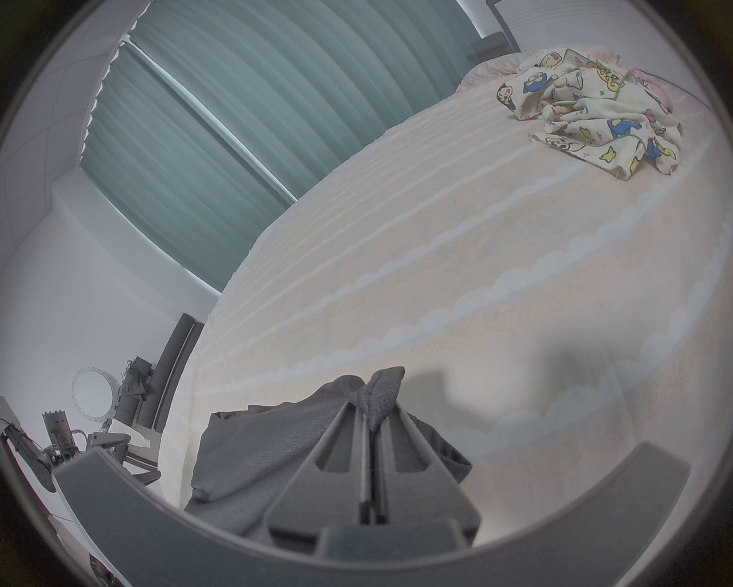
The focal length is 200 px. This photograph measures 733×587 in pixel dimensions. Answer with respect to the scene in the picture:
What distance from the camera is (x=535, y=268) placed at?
104mm

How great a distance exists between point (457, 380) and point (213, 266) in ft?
7.950

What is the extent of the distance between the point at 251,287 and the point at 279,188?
3.875ft

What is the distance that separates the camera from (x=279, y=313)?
29.2 cm

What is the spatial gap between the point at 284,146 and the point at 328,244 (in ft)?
4.347

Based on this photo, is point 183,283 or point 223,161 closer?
point 223,161

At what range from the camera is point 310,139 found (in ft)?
3.623

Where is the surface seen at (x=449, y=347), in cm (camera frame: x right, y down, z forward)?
(5.2, 3.3, 11.4)

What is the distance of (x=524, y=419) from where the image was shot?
0.223 ft

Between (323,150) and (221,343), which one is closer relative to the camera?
(221,343)

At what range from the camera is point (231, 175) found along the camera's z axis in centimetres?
122.0

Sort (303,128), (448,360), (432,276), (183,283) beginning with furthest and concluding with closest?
(183,283) → (303,128) → (432,276) → (448,360)

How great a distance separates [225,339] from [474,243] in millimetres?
534

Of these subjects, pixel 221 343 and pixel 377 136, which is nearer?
pixel 221 343

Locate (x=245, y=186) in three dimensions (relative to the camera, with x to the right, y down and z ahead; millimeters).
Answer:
(-953, -853, 1302)

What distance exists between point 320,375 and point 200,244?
223.2cm

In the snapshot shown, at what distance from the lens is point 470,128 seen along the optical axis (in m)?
0.286

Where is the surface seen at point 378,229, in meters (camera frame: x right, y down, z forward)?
(0.018, -0.086, 0.254)

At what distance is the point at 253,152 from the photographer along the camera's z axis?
1.114 meters

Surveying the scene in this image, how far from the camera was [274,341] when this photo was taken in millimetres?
253

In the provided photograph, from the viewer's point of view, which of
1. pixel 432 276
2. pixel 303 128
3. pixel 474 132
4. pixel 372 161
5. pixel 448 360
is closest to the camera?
pixel 448 360

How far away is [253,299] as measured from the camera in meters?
0.435

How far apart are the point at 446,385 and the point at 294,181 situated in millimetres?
1612
